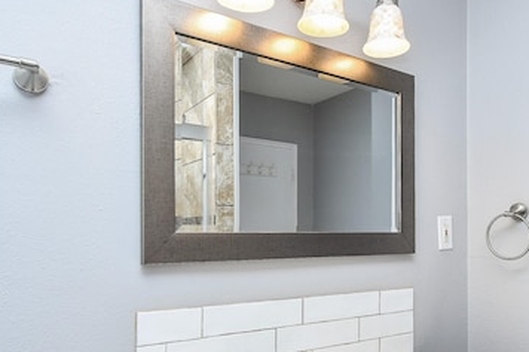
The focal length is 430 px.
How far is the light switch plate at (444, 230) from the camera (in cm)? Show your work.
Endpoints: (444, 215), (445, 250)
Physical size ≈ 12.8 cm
Apparent size = √((445 − 444)² + (250 − 215)²) = 35 px
Distance = focal length × physical size ÷ apparent size = 430 × 12.8 ÷ 35 = 157.3 cm
